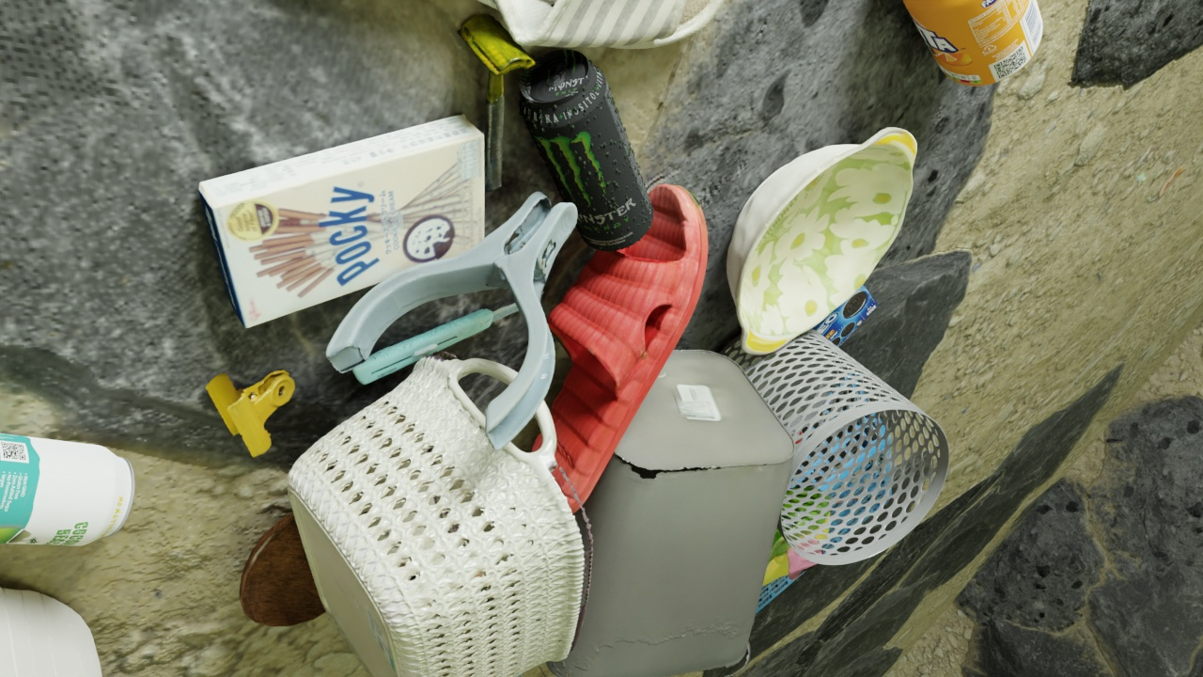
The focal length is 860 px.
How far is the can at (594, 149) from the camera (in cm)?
53.3
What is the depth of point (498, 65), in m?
0.476
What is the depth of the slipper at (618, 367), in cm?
60.0
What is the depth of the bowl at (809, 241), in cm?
72.4
